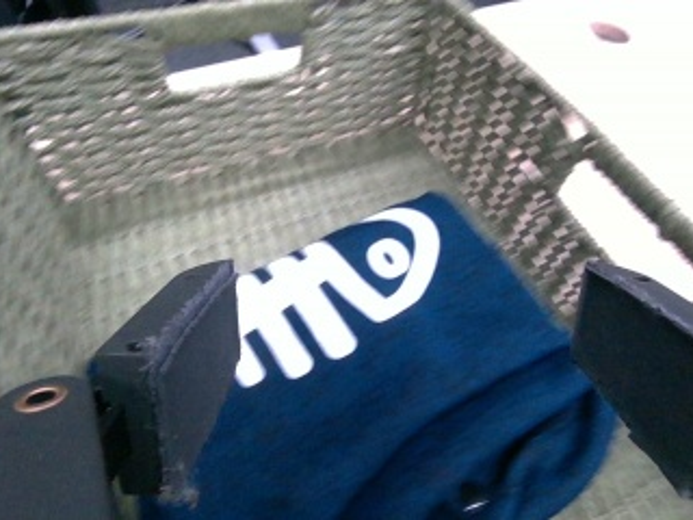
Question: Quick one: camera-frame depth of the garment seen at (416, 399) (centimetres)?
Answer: 19.9

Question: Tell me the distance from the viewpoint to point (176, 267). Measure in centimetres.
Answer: 29.3

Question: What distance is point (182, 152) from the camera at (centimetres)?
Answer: 31.6

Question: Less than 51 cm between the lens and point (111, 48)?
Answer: Yes

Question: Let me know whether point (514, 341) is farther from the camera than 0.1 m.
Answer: Yes

